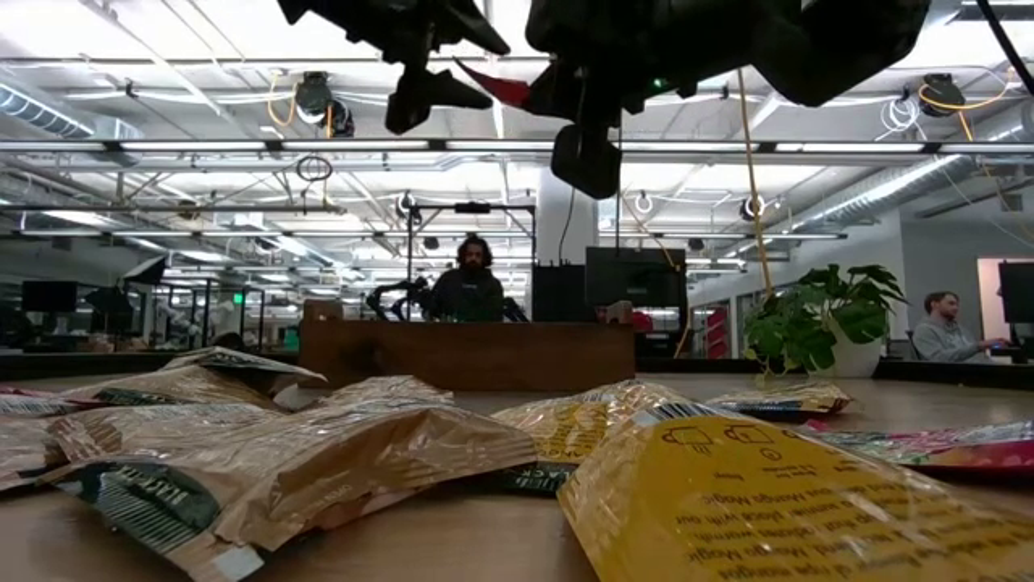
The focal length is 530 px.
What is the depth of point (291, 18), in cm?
48.4
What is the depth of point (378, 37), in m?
0.460
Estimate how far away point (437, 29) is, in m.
0.510
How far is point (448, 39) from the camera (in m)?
0.529
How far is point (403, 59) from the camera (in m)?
0.476
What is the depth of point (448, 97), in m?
0.474
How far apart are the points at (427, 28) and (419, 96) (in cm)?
5.6
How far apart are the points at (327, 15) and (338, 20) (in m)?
0.013
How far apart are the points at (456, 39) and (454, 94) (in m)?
0.095
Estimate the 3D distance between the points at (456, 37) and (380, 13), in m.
0.103
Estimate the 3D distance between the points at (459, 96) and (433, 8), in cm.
7.5
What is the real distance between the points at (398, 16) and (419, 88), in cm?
5.8
